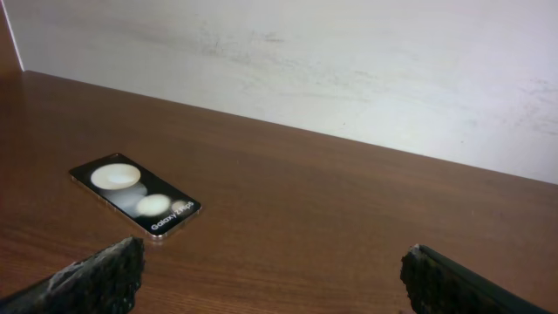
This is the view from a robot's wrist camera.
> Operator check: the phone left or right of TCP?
left
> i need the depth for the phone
roughly 13.9 inches
